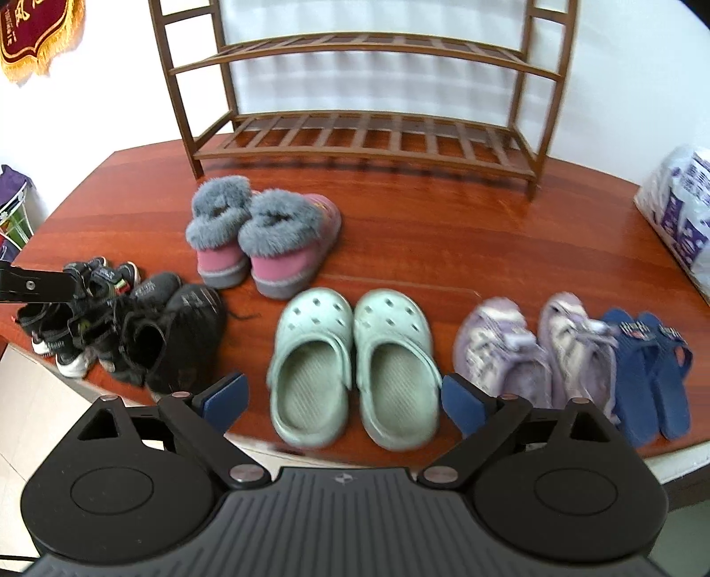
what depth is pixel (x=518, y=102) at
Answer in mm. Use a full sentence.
By my estimate, pixel (x=518, y=102) is 573 mm from the camera.
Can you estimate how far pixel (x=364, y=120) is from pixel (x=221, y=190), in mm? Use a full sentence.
The estimated distance from pixel (x=364, y=120) to pixel (x=221, y=190) is 412 mm.
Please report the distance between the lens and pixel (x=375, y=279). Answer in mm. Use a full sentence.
Relative to the camera, pixel (x=375, y=279) sits at a depth of 427 mm.
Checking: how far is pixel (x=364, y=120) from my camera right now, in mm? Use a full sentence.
From the lens, pixel (x=364, y=120) is about 651 mm away.
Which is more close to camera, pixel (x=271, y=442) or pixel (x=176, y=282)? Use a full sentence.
Of pixel (x=176, y=282) and pixel (x=271, y=442), the one nearer the lens is pixel (x=271, y=442).
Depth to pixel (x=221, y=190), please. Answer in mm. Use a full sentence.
By my estimate, pixel (x=221, y=190) is 393 mm from the camera.
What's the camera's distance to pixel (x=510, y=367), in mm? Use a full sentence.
Measured from the camera, pixel (x=510, y=367) is 258 mm away.
